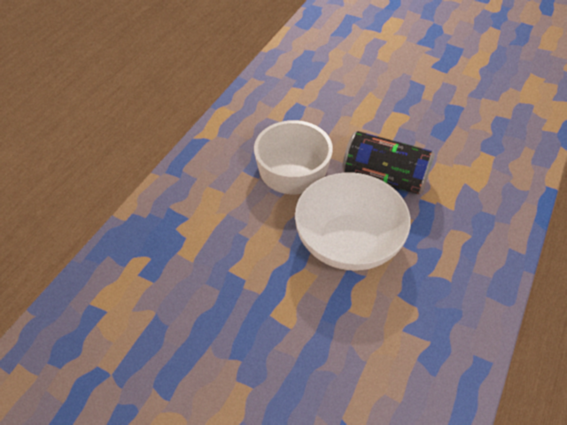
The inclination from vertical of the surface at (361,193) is 39°.
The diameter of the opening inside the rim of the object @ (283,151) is 0.106 m.
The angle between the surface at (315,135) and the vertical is 8°.
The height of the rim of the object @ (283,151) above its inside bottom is 0.044 m.
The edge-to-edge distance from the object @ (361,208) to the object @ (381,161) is 0.022 m.
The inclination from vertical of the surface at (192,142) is 90°.
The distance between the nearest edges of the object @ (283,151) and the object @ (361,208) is 0.019 m.
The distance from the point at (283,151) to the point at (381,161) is 0.165 m.
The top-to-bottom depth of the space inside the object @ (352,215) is 0.049 m.
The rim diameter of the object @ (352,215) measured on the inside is 0.149 m.
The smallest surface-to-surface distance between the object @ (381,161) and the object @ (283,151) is 0.018 m.
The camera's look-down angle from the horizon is 52°.
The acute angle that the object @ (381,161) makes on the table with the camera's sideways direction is 22°.
